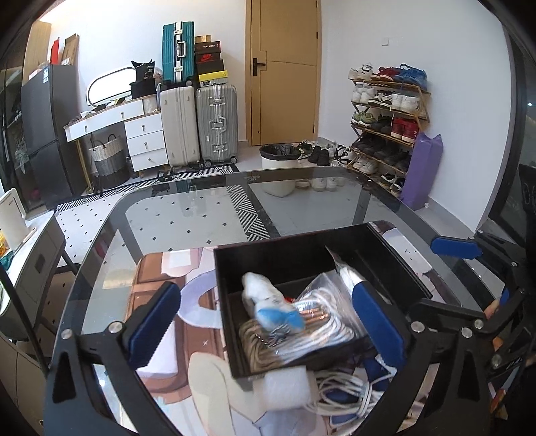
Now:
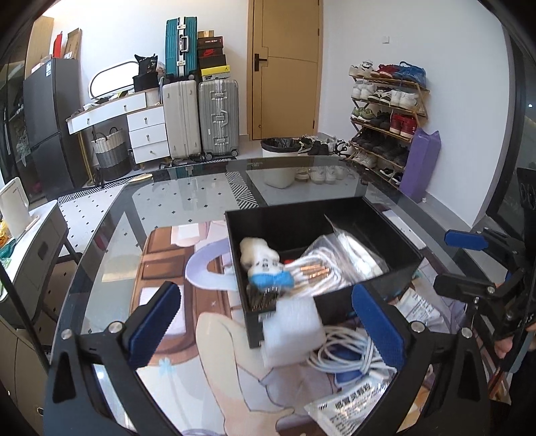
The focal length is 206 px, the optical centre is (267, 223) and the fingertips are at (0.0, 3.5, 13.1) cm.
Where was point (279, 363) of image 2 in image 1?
[273, 408]
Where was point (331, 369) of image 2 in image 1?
[327, 412]
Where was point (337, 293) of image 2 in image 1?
[335, 345]
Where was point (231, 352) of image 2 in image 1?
[225, 394]
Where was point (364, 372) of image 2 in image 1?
[360, 415]
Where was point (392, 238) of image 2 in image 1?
[396, 270]
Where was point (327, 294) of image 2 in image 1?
[324, 347]
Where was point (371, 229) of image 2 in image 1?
[374, 259]
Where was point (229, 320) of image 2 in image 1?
[221, 361]
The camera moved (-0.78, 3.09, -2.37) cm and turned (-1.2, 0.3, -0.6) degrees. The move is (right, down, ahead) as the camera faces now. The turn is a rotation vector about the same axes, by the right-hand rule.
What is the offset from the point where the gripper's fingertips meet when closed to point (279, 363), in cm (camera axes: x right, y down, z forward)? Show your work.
In image 1: (273, 408)
Lens distortion: too large to triangulate
Estimated depth: about 14.3 cm
Right of the camera: about 1.1 cm
Down from the camera: about 11.7 cm
From the fingertips = (right, down, depth) - fingertips = (1.1, 11.7, 14.3) - (0.0, 3.5, 13.1) = (1.1, 8.2, 1.2) cm
Is that point where the fingertips would close? no
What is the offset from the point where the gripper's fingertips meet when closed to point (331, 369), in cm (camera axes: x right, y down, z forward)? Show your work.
In image 1: (327, 412)
Lens distortion: too large to triangulate
Estimated depth: about 13.8 cm
Right of the camera: about 5.5 cm
Down from the camera: about 12.5 cm
From the fingertips = (right, down, depth) - fingertips = (5.5, 12.5, 13.8) - (0.0, 3.5, 13.1) = (5.5, 9.0, 0.7) cm
Is that point where the fingertips would close? no
